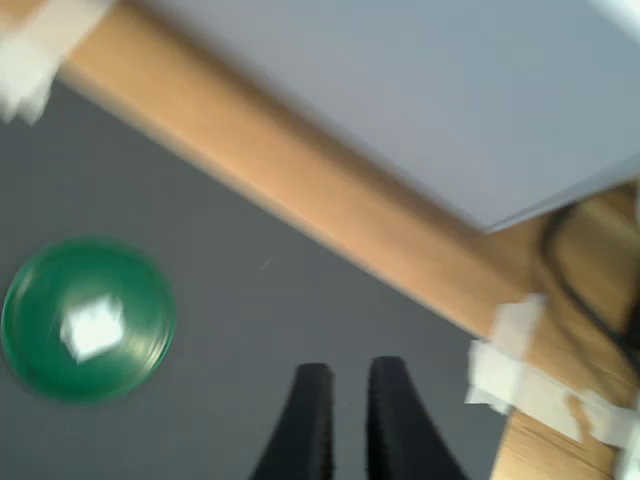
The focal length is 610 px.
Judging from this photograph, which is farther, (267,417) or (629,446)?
(629,446)

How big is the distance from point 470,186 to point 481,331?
9.7 cm

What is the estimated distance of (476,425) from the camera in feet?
1.228

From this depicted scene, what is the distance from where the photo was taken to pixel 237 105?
0.358m

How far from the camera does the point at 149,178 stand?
1.105 ft

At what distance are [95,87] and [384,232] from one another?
185 millimetres

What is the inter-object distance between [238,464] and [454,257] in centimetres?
18.0

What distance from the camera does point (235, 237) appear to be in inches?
13.64

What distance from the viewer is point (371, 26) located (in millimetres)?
275

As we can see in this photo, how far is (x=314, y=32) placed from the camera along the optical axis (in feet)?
0.985

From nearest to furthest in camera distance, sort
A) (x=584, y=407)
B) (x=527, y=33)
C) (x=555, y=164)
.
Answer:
(x=527, y=33)
(x=555, y=164)
(x=584, y=407)

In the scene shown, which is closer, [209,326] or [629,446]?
[209,326]

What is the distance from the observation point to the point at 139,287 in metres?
0.326

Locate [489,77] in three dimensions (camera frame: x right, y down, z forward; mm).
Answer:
(73, -70, 265)

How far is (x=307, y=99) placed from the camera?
0.357 m

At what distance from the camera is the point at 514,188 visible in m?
0.331

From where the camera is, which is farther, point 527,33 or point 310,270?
point 310,270

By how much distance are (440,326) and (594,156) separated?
0.144 meters

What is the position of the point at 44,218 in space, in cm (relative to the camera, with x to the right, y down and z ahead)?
(-14.3, -1.1, 31.8)

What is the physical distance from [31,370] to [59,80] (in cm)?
15.2

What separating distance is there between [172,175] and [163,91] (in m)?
0.049

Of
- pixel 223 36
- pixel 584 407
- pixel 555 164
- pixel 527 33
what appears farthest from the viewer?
pixel 584 407

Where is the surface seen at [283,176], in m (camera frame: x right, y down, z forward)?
(-0.022, -0.038, 0.361)
